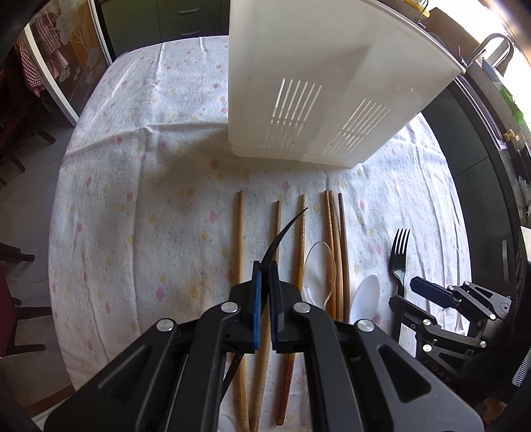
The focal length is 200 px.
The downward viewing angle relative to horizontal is 72°.
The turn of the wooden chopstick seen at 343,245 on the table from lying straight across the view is 89°.
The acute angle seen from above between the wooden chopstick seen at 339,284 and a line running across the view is 89°.
